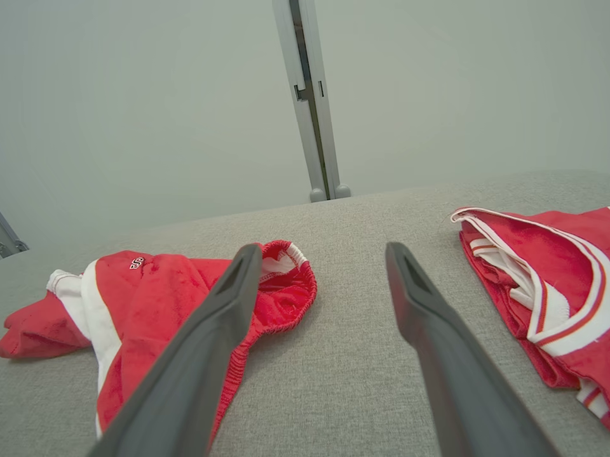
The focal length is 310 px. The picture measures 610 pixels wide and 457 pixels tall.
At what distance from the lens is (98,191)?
0.907 metres

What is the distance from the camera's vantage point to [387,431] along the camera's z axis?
184 mm

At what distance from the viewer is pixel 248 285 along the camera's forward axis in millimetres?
91

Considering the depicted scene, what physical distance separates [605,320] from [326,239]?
248 millimetres

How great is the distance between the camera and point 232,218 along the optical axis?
18.91 inches

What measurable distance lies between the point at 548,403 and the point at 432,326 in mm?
173

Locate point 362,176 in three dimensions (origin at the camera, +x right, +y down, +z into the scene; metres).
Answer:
(0.154, -0.138, 0.829)

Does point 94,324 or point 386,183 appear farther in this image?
point 386,183

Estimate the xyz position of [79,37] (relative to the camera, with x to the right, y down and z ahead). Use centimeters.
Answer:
(-52.5, -44.4, 71.3)

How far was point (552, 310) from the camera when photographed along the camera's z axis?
19.9cm

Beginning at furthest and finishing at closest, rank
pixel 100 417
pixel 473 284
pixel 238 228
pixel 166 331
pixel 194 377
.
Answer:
1. pixel 238 228
2. pixel 473 284
3. pixel 166 331
4. pixel 100 417
5. pixel 194 377

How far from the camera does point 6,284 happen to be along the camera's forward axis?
444mm

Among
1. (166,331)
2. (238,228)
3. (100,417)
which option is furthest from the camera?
(238,228)

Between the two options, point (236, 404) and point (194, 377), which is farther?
point (236, 404)

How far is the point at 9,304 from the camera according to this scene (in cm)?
38.7

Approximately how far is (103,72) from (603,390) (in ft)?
3.254

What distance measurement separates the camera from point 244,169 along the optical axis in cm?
84.6

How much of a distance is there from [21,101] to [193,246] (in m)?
0.779

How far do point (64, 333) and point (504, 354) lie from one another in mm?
351

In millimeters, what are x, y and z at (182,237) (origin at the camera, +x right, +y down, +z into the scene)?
(-175, 13, 453)

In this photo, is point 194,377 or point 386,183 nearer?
point 194,377

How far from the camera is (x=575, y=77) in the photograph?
2.165 ft

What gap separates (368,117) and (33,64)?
82.8 centimetres
